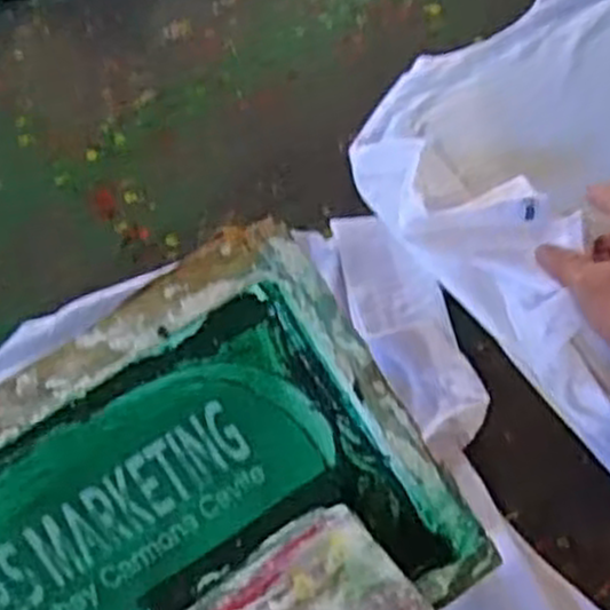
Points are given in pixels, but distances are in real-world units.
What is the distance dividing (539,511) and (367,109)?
14.38 inches

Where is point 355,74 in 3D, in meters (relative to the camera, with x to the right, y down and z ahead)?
(0.043, -0.200, 0.800)

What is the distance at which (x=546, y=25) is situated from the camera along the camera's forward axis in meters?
0.797

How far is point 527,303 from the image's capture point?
0.637 m

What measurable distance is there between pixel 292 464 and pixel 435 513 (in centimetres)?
8.7

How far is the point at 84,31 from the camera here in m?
0.823

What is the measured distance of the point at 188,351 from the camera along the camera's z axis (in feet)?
1.716

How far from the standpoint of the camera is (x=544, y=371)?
24.20 inches

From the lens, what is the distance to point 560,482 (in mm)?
601

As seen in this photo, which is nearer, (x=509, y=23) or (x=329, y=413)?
(x=329, y=413)

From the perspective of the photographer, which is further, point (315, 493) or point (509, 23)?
point (509, 23)

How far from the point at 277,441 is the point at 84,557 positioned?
0.129m

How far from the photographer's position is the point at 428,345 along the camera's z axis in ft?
2.061

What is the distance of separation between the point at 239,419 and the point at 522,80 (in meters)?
0.413

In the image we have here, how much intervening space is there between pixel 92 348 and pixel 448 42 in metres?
0.504

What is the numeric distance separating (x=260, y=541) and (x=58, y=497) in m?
0.117

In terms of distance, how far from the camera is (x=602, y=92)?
2.499 feet

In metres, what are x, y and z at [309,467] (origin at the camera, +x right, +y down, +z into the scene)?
(0.002, 0.097, 0.533)

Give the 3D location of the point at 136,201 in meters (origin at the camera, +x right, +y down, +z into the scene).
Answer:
(-0.135, -0.081, 0.716)

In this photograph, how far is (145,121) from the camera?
762mm
